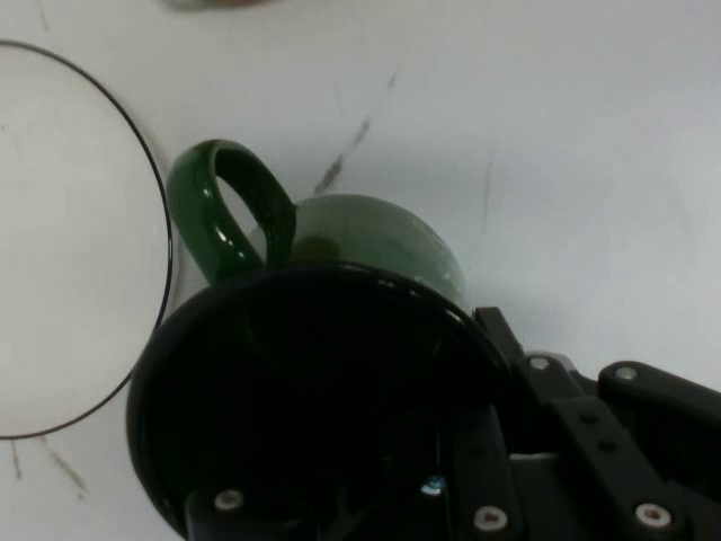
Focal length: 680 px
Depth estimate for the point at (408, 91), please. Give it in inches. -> 10.9 in
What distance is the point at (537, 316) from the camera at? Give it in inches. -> 10.6 in
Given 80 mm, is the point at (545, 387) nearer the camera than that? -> no
